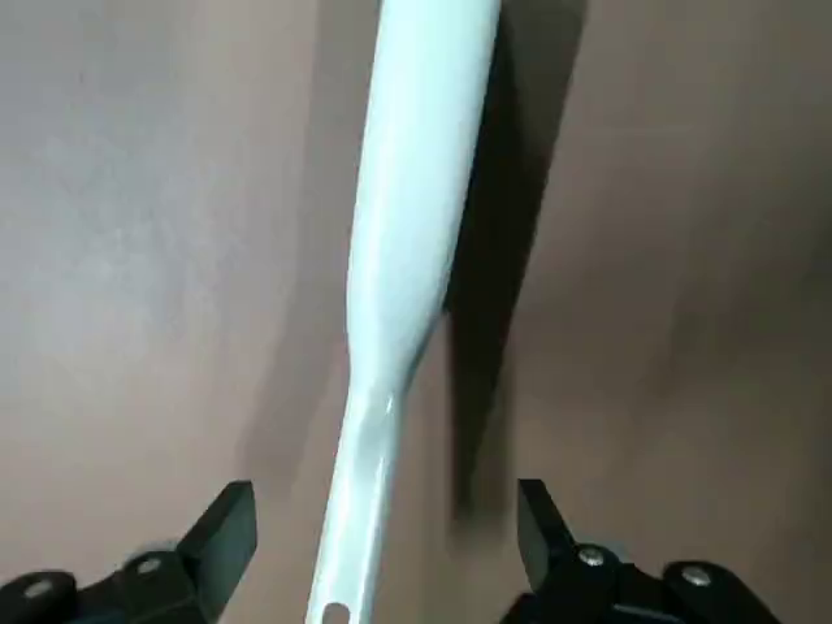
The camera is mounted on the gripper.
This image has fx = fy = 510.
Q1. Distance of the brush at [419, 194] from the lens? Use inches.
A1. 6.6

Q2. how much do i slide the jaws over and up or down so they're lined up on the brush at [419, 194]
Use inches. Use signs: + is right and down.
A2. (0.4, -3.6)

